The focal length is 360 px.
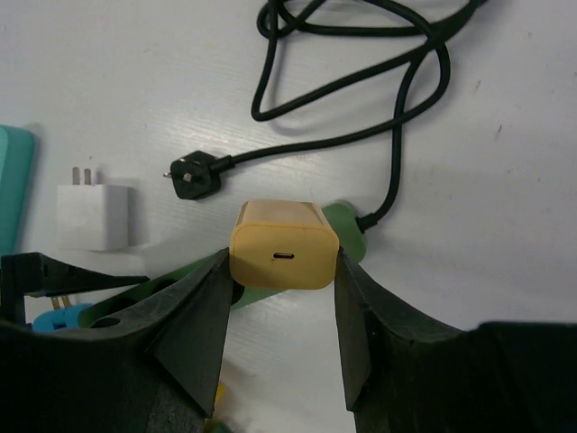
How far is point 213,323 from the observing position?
110mm

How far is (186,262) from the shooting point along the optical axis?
0.307 m

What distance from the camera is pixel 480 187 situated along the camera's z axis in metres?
0.253

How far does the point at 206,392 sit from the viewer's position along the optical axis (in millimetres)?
104

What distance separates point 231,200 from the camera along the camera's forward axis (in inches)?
11.66

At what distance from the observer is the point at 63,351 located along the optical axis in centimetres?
4.4

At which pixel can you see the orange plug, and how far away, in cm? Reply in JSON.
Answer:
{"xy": [284, 257], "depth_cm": 13.9}

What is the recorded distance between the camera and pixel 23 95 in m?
0.343

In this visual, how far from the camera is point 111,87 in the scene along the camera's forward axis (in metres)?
0.320

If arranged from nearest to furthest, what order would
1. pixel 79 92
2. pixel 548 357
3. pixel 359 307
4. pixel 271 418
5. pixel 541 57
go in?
pixel 548 357 < pixel 359 307 < pixel 541 57 < pixel 271 418 < pixel 79 92

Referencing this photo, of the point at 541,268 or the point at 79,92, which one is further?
the point at 79,92

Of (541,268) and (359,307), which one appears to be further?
(541,268)

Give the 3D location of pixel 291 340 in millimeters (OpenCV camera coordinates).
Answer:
(-3, 102, 286)

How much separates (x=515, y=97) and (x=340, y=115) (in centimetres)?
12.3

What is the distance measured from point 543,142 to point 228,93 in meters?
0.239

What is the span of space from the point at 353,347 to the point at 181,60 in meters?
0.292

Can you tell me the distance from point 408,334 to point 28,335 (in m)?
0.059

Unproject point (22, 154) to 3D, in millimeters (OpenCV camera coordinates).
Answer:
(-257, -56, 329)
